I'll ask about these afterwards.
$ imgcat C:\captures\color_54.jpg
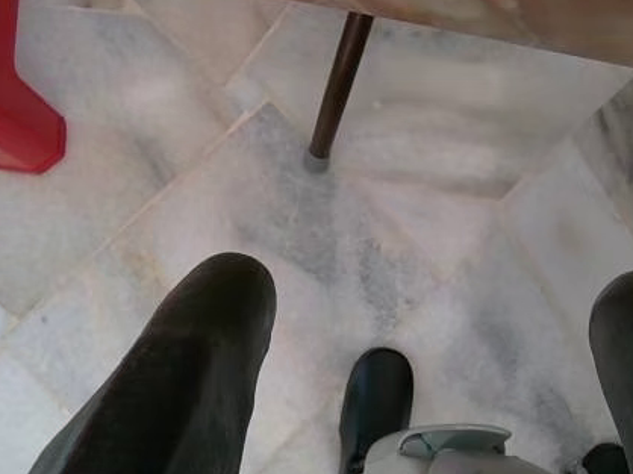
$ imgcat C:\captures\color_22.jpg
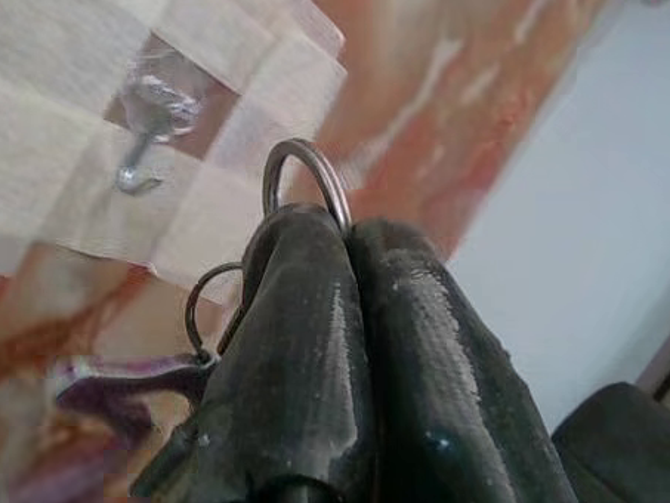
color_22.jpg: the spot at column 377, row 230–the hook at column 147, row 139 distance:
9.4 cm.
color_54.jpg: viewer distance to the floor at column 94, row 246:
66.0 cm.
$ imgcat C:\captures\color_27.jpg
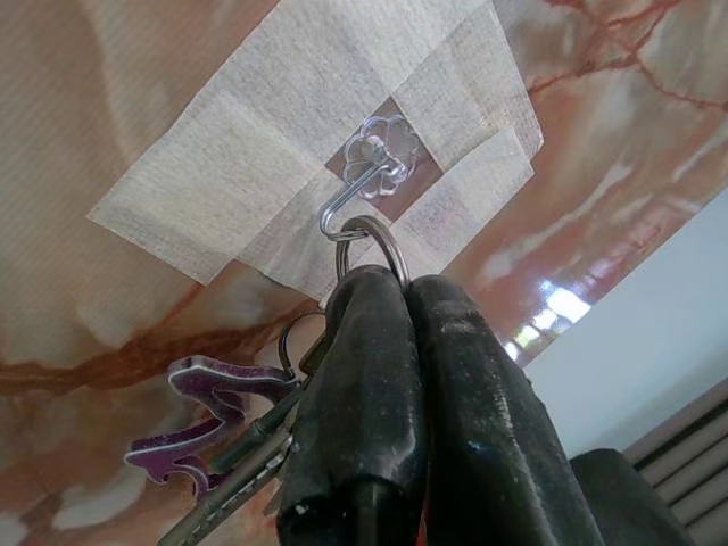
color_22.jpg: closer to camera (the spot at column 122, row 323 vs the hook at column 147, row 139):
The hook at column 147, row 139.
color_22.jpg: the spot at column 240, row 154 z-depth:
18.5 cm.
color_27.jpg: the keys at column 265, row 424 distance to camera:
12.4 cm.
